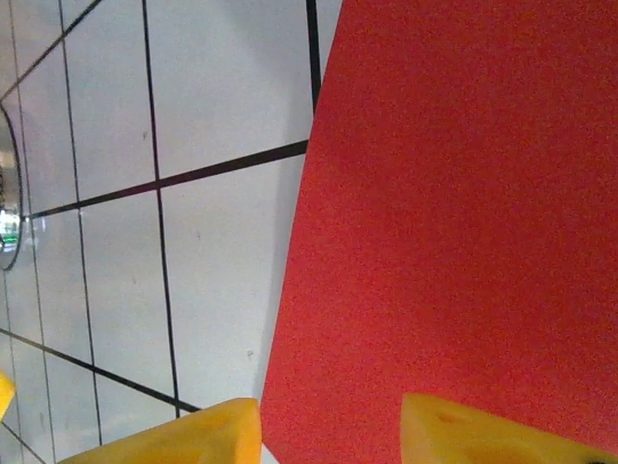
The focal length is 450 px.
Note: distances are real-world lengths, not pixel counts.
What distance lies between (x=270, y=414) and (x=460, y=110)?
116mm

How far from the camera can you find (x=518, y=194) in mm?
96

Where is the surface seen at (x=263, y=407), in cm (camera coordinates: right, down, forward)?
(-1.6, 6.3, 15.8)

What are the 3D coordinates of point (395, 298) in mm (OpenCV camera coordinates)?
(23, 18, 118)

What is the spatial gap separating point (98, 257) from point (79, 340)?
6.9 centimetres

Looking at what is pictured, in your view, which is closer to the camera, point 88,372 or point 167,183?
point 167,183

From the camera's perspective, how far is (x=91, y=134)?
0.254 metres

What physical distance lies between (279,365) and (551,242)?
0.095 meters

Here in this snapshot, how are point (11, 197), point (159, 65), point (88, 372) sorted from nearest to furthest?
point (159, 65) < point (88, 372) < point (11, 197)

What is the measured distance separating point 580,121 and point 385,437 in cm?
9.1

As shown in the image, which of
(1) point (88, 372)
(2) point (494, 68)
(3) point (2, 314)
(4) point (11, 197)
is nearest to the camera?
(2) point (494, 68)

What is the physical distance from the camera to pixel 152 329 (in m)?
0.217

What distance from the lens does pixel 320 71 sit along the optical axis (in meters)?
0.134

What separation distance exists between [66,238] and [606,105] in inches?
11.82

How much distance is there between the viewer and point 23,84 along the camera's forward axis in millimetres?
339

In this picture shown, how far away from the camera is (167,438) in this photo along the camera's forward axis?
0.071 m

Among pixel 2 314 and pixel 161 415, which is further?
pixel 2 314

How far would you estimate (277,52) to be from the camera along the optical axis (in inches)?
5.77

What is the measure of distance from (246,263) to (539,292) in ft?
0.327

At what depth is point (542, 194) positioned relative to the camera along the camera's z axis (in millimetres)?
92

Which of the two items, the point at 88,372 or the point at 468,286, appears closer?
the point at 468,286

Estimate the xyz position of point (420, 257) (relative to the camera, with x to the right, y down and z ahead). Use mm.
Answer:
(28, 7, 113)

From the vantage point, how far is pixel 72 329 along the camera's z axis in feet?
0.973
